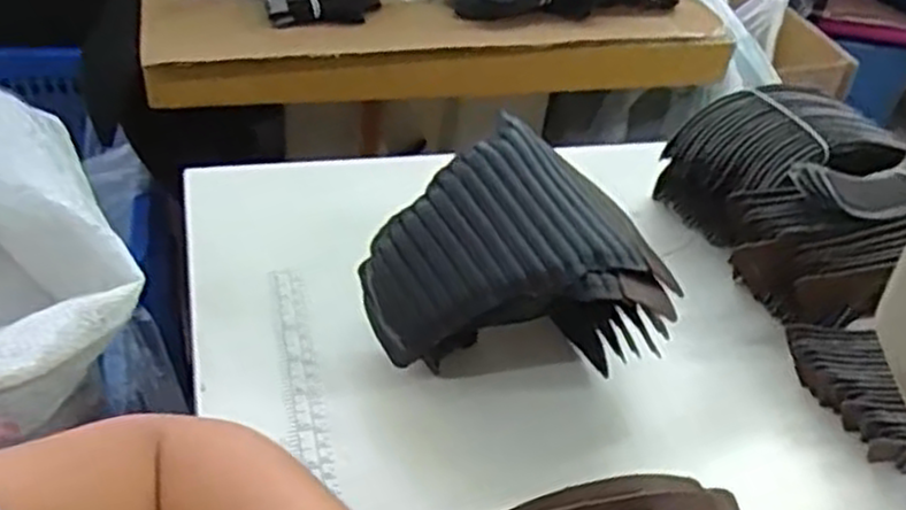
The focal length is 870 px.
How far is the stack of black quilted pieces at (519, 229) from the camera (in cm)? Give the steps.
Opposite edges: (455, 155), (656, 354)
True size ≈ 16.0 cm
Size in the image = sqrt((656 - 455)^2 + (354 - 155)^2) = 283 px
Distance from the camera = focal length * true size / size in the image = 870 * 16.0 / 283 = 49.2 cm
